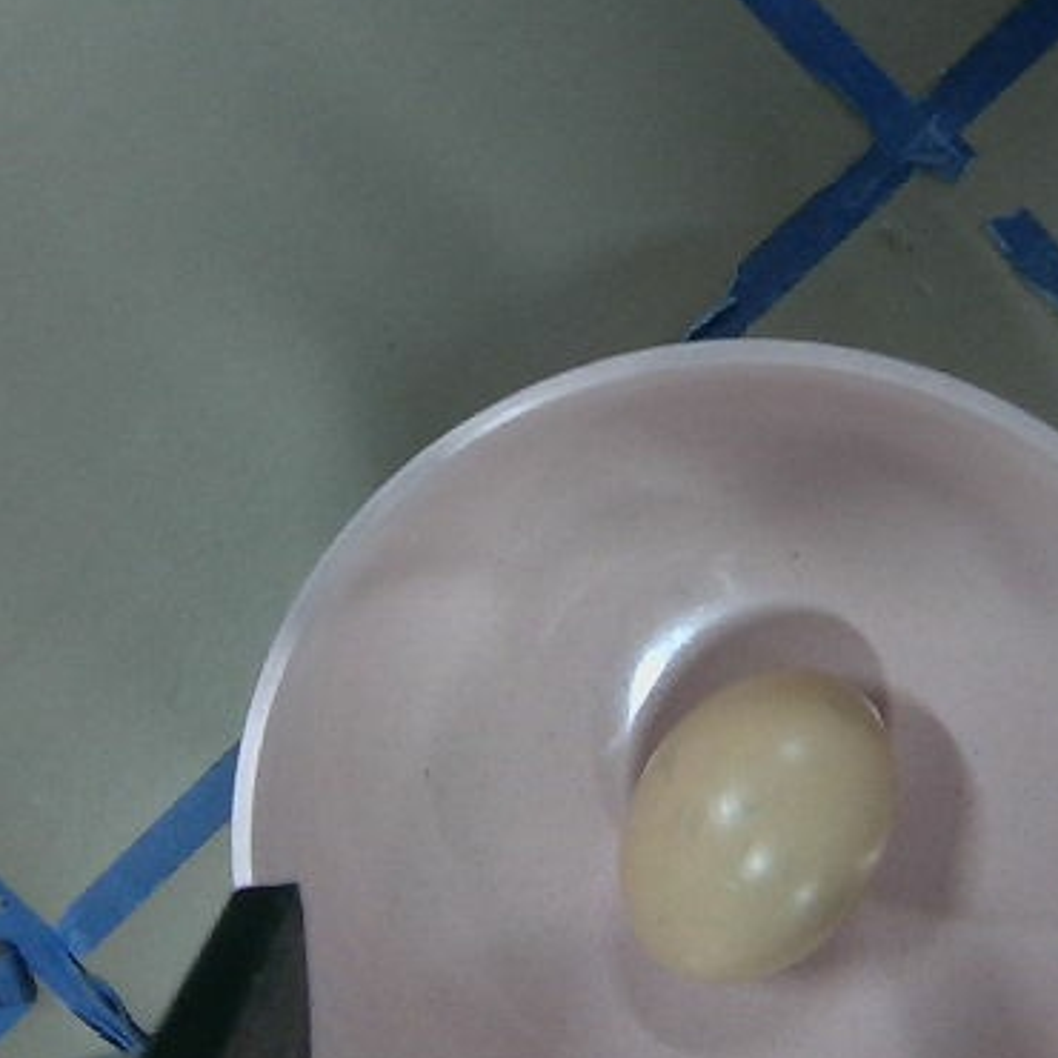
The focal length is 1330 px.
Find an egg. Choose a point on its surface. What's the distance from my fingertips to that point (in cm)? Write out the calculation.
Where the fingertips would meet: pixel (699, 915), depth: about 16.0 cm
Egg: pixel (756, 827), depth: about 22.1 cm
Forward = object depth - fingertip depth = 22.1 - 16.0 = 6.1 cm
Right of the fingertips: about 1.4 cm
Down from the fingertips: about 0.7 cm
Distance = sqrt(forward^2 + right^2 + down^2) = sqrt(6.1^2 + 1.4^2 + 0.7^2) = 6.3 cm
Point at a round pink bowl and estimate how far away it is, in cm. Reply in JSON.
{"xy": [667, 521], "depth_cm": 24.1}
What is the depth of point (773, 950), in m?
0.23
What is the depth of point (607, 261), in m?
0.25
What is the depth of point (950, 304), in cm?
24.6
